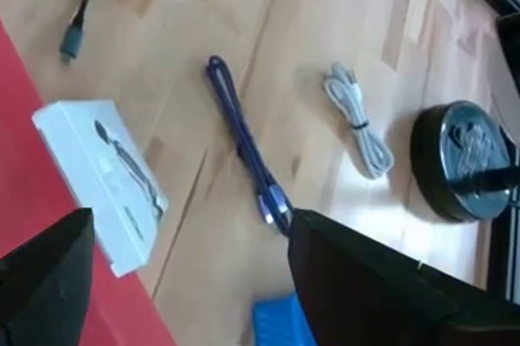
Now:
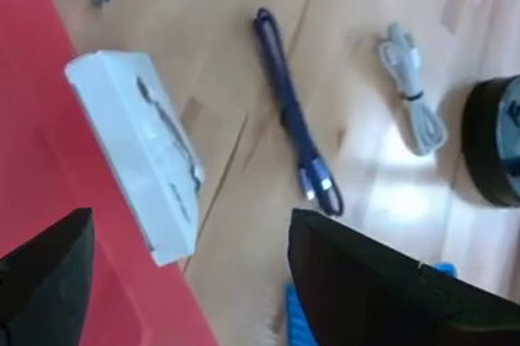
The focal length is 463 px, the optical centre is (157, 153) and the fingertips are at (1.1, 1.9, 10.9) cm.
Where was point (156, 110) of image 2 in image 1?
[114, 148]
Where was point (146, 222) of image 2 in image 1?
[104, 240]
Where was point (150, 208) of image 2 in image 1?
[107, 228]
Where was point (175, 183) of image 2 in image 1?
[129, 206]
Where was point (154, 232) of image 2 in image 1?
[111, 248]
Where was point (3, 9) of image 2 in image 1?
out of view
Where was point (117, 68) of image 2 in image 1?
[76, 114]
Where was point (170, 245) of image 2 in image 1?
[126, 259]
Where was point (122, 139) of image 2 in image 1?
[81, 172]
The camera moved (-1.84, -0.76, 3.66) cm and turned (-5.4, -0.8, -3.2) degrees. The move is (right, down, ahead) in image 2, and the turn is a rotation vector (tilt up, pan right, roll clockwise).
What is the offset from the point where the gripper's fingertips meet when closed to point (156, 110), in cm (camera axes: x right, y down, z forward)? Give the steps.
In image 1: (114, 148)
Lens distortion: small
With the camera's turn undone = (114, 148) rotated by (5.4, 0.8, 3.2) degrees = (122, 102)
Disparity in x = 122 - 156 = -34 px
Pixels from centre = 122 - 157 = -35 px
Depth = (focal length · move right - pixels from centre · move ahead) / disparity = (463 · (-1.84) - (-35) · 3.66) / (-34) = (-851.92 - (-128.1)) / (-34) = -723.82 / (-34) = 21.3 cm
Right of the camera = (x - centre x) · depth / focal length = (156 - 157) · 21.3 / 463 = 0.0 cm
Down from the camera = (y - centre y) · depth / focal length = (110 - 153) · 21.3 / 463 = -2.0 cm
From the fingertips = (right, down, depth) - fingertips = (0.0, -2.0, 21.3) - (1.1, 1.9, 10.9) = (-1.1, -3.9, 10.4) cm
If I closed now, would that point be between the fingertips? no
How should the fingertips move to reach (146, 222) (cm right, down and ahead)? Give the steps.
In image 1: (104, 240)
Lens distortion: small
With the camera's turn undone = (104, 240) rotated by (5.4, 0.8, 3.2) degrees = (108, 193)
Disparity in x = 108 - 146 = -38 px
Pixels from centre = 108 - 157 = -49 px
Depth = (focal length · move right - pixels from centre · move ahead) / disparity = (463 · (-1.84) - (-49) · 3.66) / (-38) = (-851.92 - (-179.34)) / (-38) = -672.58 / (-38) = 17.7 cm
Right of the camera = (x - centre x) · depth / focal length = (146 - 157) · 17.7 / 463 = -0.4 cm
Down from the camera = (y - centre y) · depth / focal length = (222 - 153) · 17.7 / 463 = 2.6 cm
From the fingertips = (right, down, depth) - fingertips = (-0.4, 2.6, 17.7) - (1.1, 1.9, 10.9) = (-1.5, 0.7, 6.8) cm
If I closed now, would that point be between the fingertips? no
